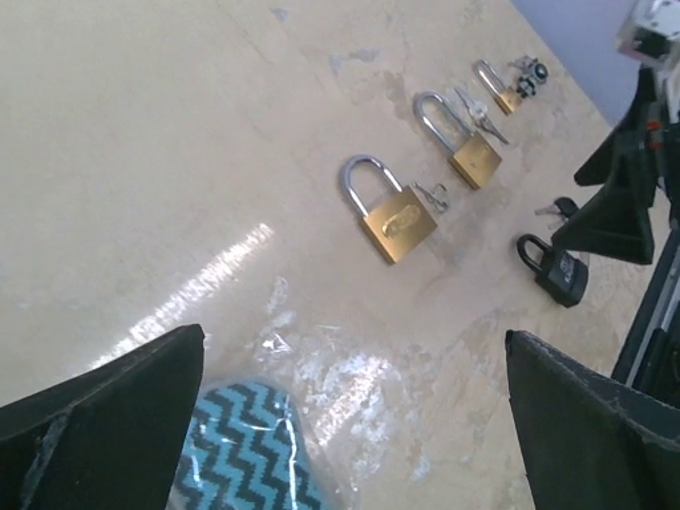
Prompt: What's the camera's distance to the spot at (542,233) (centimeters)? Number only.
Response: 58

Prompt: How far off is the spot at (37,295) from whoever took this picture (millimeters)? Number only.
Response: 350

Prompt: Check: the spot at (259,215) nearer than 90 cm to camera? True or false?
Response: True

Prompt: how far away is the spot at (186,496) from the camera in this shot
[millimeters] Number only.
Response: 302

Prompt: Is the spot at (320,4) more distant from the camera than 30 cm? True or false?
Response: True

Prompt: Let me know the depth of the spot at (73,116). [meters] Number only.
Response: 0.39

